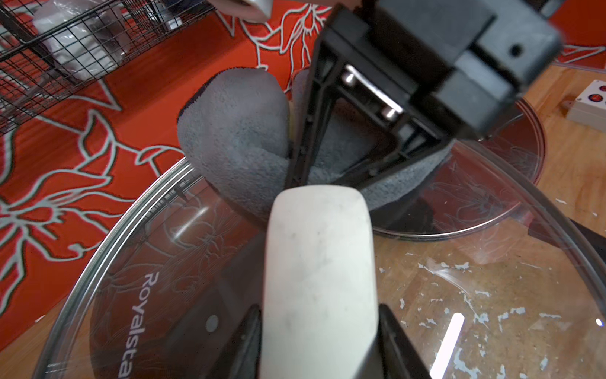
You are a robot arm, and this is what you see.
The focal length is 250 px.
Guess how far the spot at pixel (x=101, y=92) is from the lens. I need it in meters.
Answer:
0.40 meters
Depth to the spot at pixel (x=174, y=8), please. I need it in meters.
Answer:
0.30 meters
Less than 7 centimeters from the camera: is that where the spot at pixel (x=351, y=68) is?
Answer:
no
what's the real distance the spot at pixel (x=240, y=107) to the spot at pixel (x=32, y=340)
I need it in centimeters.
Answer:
59 centimeters
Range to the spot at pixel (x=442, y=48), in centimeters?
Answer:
7 centimeters
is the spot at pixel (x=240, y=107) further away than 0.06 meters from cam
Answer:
yes
